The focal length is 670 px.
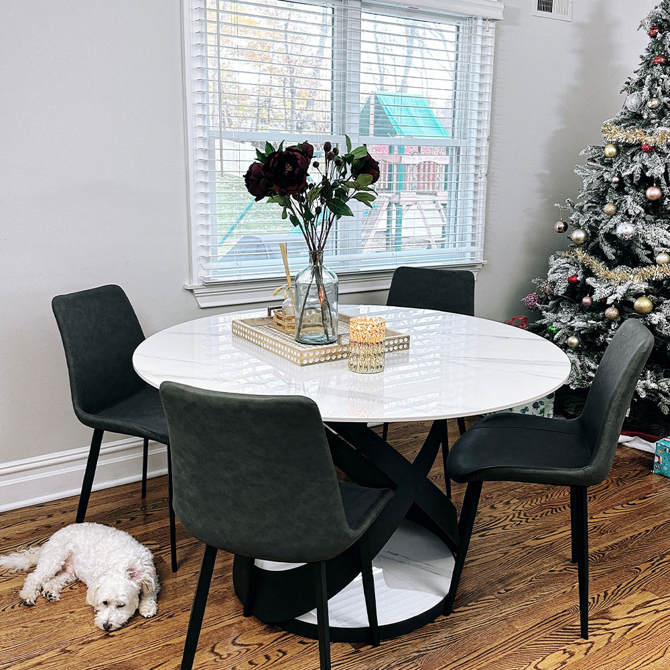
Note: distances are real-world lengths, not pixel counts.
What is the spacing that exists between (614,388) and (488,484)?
1222 mm

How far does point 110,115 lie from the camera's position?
2.54 m

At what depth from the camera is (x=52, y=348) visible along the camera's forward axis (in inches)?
102

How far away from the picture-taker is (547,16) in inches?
140

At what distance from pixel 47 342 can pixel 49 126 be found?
79cm

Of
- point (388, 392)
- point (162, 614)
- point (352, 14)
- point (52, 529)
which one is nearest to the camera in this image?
point (388, 392)

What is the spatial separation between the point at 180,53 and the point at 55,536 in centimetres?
183

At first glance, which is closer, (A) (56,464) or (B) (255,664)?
(B) (255,664)

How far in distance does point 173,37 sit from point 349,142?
3.66 feet

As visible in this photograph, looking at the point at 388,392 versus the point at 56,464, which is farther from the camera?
the point at 56,464

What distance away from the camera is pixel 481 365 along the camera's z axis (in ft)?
6.26

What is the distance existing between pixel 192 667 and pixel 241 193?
189cm

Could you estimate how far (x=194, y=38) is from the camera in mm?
2639

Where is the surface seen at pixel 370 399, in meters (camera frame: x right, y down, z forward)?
(0.09, 0.15, 1.60)

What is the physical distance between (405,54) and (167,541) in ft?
7.94

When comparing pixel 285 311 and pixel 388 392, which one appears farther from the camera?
pixel 285 311

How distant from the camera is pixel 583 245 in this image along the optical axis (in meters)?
3.40

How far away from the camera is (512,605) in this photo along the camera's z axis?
2043 millimetres

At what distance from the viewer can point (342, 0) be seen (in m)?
3.00

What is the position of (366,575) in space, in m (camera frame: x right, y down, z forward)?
(0.08, 0.63, 1.76)

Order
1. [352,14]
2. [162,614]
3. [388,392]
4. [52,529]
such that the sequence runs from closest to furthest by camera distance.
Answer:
[388,392] → [162,614] → [52,529] → [352,14]

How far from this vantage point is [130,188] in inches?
104

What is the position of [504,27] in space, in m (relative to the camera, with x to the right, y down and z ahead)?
(0.86, -1.57, 3.44)
